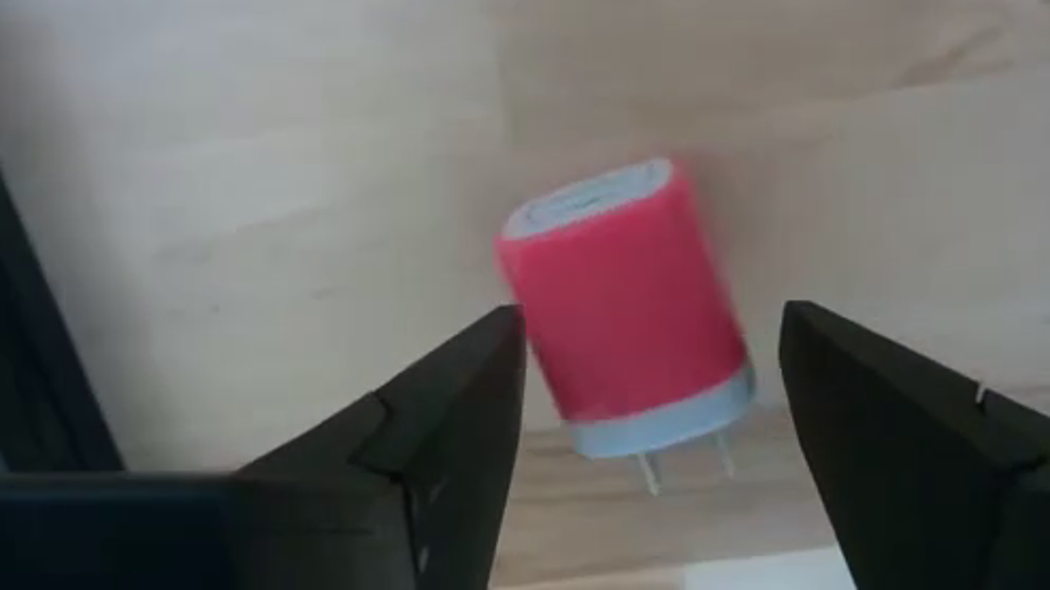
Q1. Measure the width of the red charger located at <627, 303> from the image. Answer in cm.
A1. approx. 3.0 cm

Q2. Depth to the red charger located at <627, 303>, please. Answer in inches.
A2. approx. 3.8 in

